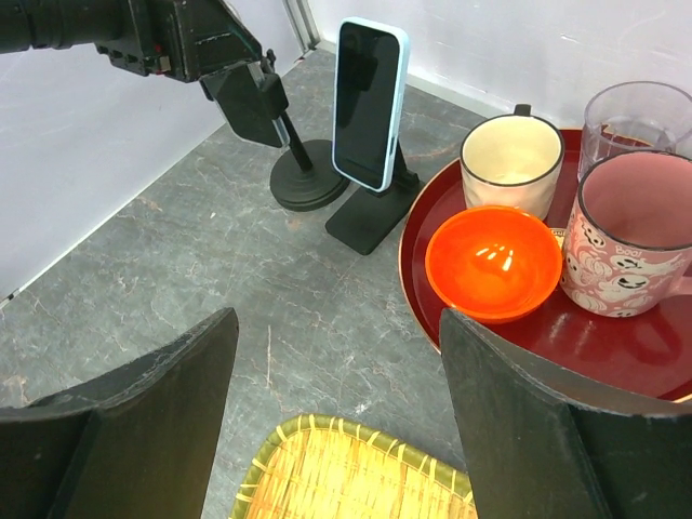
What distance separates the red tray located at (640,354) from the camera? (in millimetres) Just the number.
341
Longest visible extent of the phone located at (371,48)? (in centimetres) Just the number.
15.0
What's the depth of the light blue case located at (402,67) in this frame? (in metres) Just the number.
0.345
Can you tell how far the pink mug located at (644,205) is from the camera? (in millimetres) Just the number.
304
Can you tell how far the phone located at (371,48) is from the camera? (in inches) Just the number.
14.0
